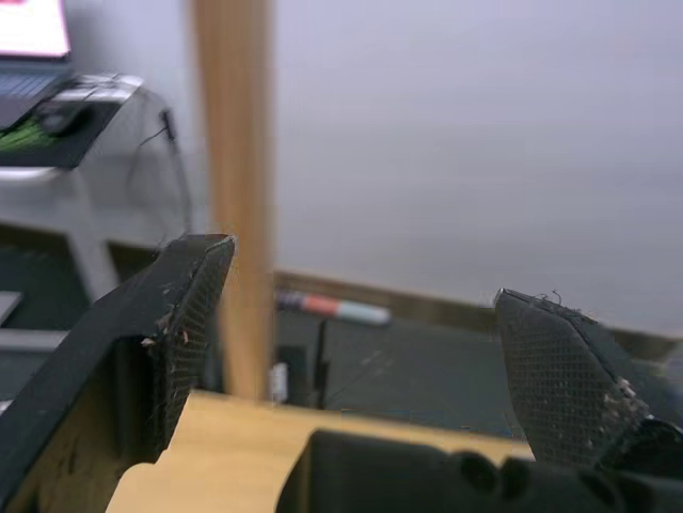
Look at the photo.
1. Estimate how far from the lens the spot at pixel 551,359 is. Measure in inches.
3.2 inches.
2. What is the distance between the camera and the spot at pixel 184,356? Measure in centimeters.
6.9 centimeters.
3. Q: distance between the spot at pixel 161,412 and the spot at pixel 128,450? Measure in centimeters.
0.8 centimeters.
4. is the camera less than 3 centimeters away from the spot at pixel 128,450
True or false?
False.
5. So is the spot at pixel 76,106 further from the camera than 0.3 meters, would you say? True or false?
True.
